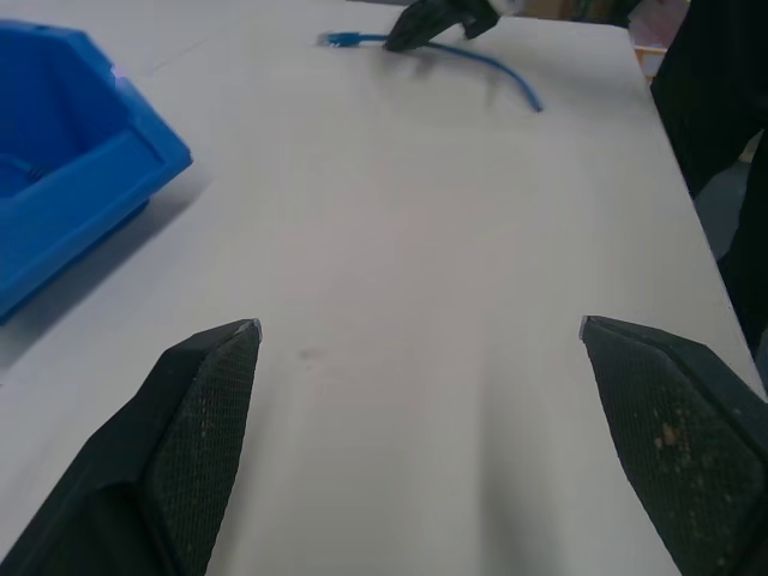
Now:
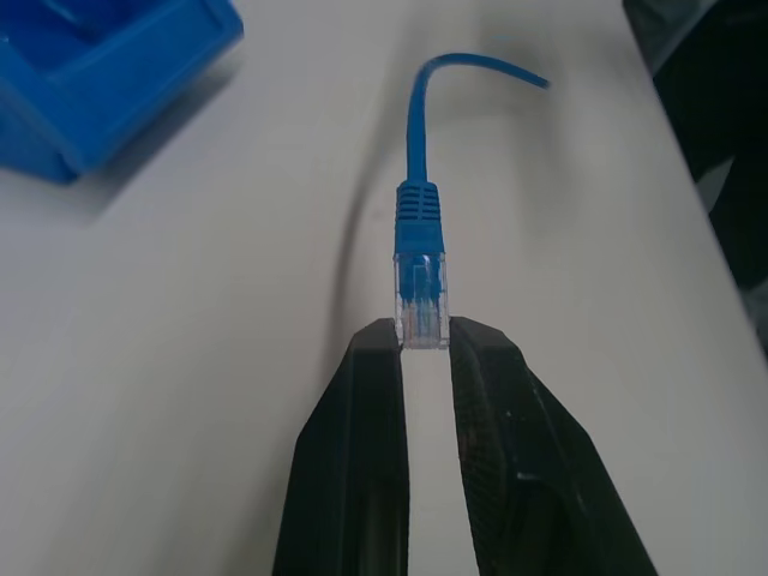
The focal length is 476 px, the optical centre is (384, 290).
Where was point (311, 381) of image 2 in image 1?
out of view
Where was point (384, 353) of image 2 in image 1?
on the gripper
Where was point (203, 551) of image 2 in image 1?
out of view
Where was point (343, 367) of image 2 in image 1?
on the gripper
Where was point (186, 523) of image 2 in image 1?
out of view
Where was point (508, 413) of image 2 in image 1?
on the gripper
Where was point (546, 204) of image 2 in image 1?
[532, 336]
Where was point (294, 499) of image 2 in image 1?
on the gripper
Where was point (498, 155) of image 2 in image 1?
[477, 274]
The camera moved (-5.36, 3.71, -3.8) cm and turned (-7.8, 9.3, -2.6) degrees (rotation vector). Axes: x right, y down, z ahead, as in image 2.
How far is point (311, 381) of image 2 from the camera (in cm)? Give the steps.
Same point in image 1: out of view, so can't triangulate
Depth ≈ 15.3 cm
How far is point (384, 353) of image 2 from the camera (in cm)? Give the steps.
Same point in image 1: it moves with the camera, so can't triangulate
Depth ≈ 8.0 cm
